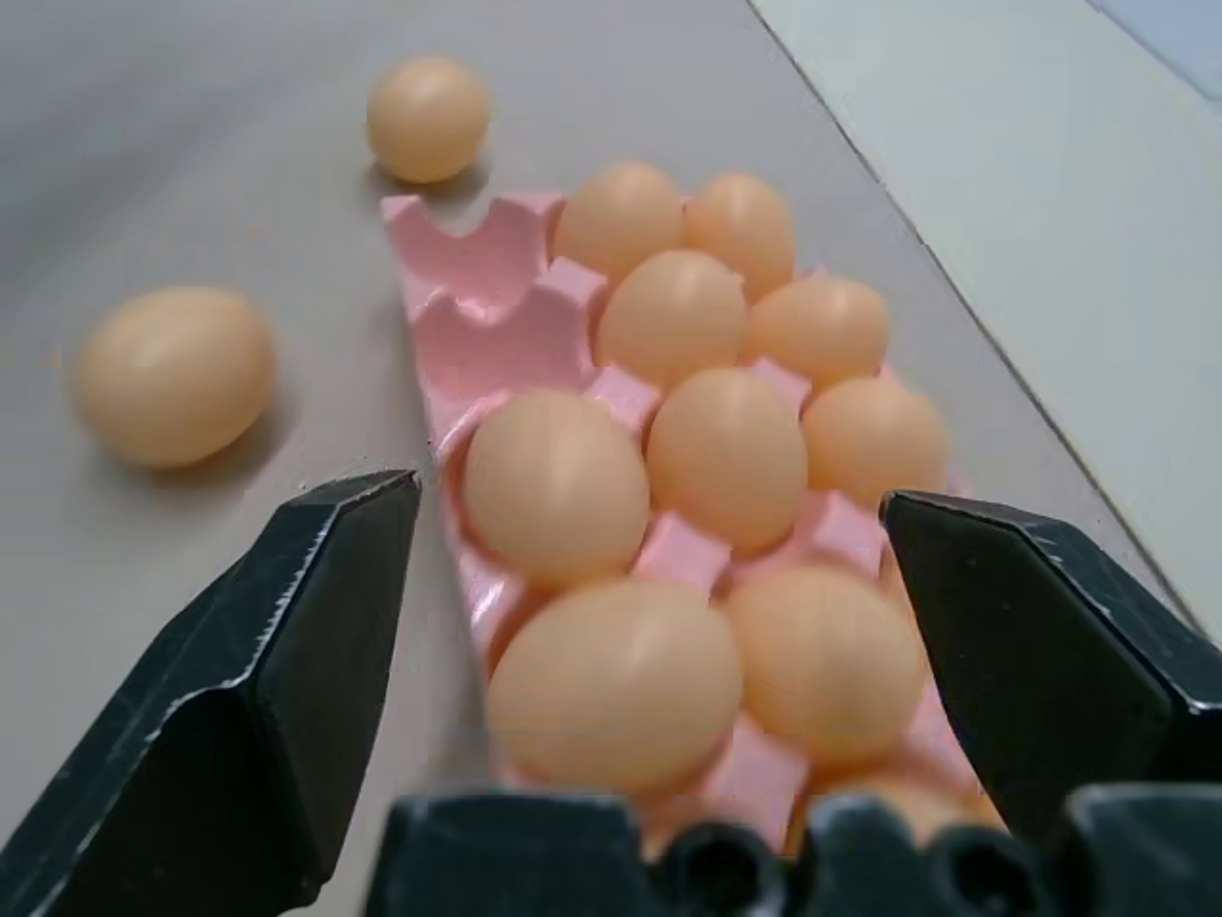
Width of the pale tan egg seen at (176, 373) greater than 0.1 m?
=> no
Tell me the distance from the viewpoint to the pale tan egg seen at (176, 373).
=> 0.168 m
